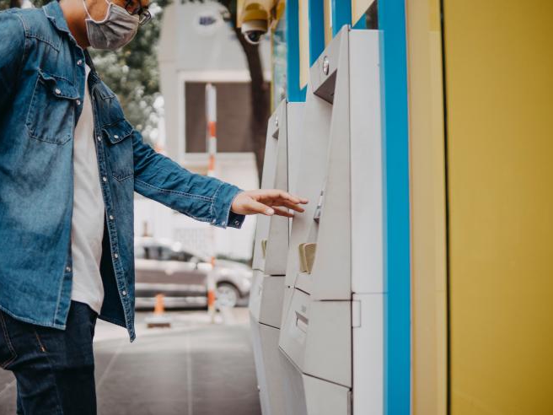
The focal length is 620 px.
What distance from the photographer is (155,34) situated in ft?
51.3

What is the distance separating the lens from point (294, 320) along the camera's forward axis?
2075mm

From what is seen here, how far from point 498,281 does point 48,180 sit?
1173 millimetres

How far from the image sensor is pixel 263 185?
3302mm

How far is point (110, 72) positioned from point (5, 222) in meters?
15.8

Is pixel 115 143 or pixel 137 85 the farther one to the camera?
pixel 137 85

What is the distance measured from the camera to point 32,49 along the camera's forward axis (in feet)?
5.47

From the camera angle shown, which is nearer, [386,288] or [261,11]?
[386,288]

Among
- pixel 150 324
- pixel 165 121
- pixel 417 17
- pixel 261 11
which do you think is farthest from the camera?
pixel 165 121

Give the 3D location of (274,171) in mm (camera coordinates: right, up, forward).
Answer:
(-10, 171, 2989)

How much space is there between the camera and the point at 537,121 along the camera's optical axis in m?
1.45

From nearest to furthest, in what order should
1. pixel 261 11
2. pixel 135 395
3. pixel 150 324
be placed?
pixel 135 395
pixel 261 11
pixel 150 324

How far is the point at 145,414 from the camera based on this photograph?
409 cm

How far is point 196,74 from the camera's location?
15836 mm

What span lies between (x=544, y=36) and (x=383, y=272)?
2.55 feet

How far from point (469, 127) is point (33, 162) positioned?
1141 mm

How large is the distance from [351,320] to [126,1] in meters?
1.22

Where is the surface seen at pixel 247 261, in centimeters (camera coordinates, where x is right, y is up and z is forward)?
(-72, -132, 1540)

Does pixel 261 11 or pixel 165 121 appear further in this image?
pixel 165 121

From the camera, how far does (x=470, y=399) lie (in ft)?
5.28

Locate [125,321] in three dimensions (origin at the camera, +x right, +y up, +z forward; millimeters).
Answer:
(-463, -349, 1902)

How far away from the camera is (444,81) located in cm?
167

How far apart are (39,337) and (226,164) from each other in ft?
48.8
